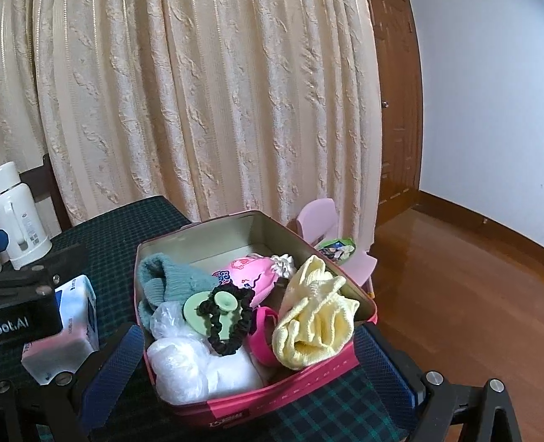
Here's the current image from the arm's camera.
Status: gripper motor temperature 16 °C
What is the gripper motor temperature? The gripper motor temperature is 16 °C.
Given 100 mm, is the spot at [290, 398] nearer the camera than that? No
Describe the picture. A bin of cloths and other small items sits on a dark checked tablecloth between the gripper's fingers, with patterned curtains, a small pink chair and a brown door behind it.
Out of the black scrunchie at [228, 323] and the pink pouch at [249, 275], which one is the farther away? pink pouch
I want to know how far the yellow cloth at [315, 314] is from the camera. Give it in millimetres. 145
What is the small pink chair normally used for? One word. Sitting
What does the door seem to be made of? The door seems to be made of wood.
Not the pixel distance, the real one: how far is the spot at [290, 398] from the black scrunchie at [228, 323] (millimetres)? 77
